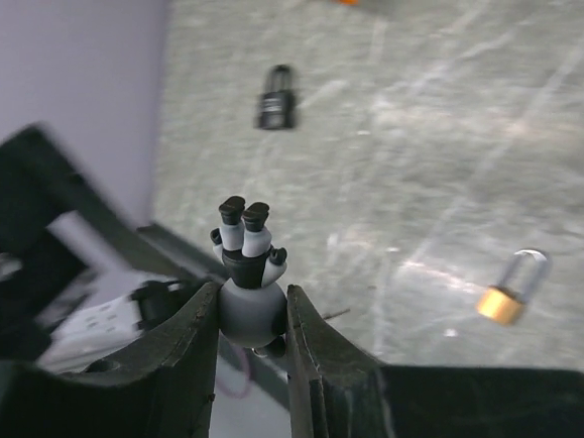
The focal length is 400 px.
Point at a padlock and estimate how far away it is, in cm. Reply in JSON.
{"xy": [501, 303], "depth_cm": 36.1}
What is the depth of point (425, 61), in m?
0.410
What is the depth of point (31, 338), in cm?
22.4
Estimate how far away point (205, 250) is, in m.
0.738
